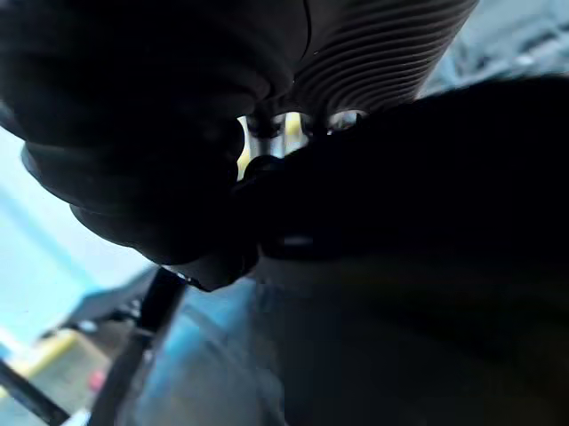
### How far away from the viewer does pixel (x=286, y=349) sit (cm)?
The camera is 8.1 centimetres from pixel (x=286, y=349).

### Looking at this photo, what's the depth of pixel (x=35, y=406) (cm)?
67.6 centimetres or so.

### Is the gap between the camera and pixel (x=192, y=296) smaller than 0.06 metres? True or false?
false

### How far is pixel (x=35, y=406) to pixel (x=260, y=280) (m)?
Looks like 0.967 metres.

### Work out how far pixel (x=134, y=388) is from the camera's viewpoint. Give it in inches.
4.8 inches.

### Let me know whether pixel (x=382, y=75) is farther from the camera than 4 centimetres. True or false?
true

